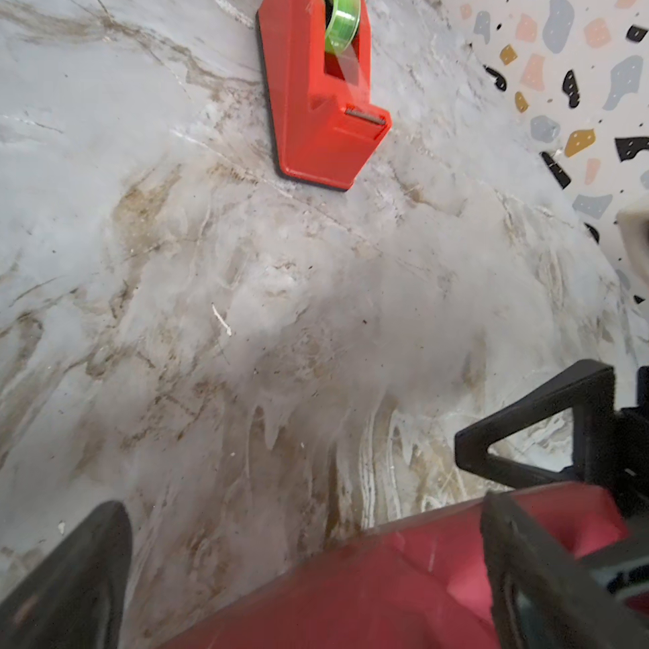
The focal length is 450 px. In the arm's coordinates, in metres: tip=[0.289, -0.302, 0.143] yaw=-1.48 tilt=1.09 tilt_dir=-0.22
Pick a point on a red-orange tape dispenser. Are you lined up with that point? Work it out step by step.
Red-orange tape dispenser: at (321, 69)
Spot straight below the gripper: (146, 548)
Gap right in the picture ~ 0.053 m
Gap up in the picture ~ 0.251 m
Picture right, in the arm's axes = (cos(yaw), sin(yaw)) = (cos(-1.48), sin(-1.48)) = (0.091, -0.996)
Picture up, in the arm's axes = (-sin(yaw), cos(yaw)) = (0.996, 0.091)
Move = gap right * picture right + gap up * picture up = 0.053 * (0.091, -0.996) + 0.251 * (0.996, 0.091) = (0.255, -0.030) m
New position = tip + move = (0.289, -0.302) + (0.255, -0.030) = (0.544, -0.332) m
Distance to move = sqrt(0.255**2 + (-0.030)**2) = 0.257 m
Lined up (within 0.02 m)? 0.257 >= 0.02, so no
